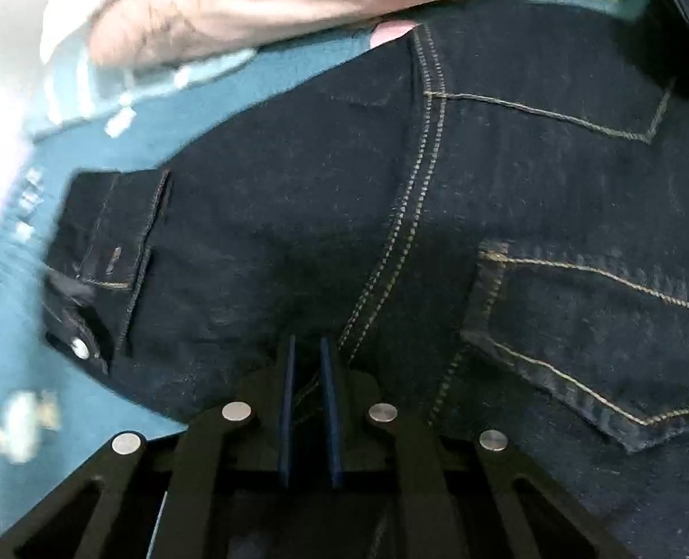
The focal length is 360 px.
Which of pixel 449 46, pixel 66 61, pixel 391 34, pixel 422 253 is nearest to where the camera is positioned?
pixel 422 253

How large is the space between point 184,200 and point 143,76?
0.24 metres

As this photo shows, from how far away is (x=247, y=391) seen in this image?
0.299ft

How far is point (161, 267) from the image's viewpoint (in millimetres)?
159

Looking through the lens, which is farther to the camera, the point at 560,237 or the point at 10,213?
the point at 10,213

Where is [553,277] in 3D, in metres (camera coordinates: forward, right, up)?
(0.100, 0.067, 0.000)

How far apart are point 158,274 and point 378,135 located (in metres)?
0.12

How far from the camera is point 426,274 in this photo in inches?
4.69

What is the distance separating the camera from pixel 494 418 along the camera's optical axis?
3.81 inches

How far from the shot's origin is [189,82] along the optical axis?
0.852 feet

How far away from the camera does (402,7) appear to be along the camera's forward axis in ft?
0.55

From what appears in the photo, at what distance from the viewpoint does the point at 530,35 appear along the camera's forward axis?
129mm

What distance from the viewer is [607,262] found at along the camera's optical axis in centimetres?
9.3

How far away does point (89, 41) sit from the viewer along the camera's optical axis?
0.705ft

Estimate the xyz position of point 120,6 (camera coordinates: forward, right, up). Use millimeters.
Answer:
(185, -180, 228)

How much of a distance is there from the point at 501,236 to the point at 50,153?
1.931 feet

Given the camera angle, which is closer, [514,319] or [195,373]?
[514,319]

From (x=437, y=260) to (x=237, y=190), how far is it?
0.10 m

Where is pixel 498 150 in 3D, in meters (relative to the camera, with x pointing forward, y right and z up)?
(0.122, 0.060, 0.048)

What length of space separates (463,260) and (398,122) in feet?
0.23

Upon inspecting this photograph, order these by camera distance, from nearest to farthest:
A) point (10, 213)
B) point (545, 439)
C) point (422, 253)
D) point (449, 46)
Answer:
point (545, 439)
point (422, 253)
point (449, 46)
point (10, 213)

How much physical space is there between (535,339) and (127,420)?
0.19 meters

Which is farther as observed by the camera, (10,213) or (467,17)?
(10,213)
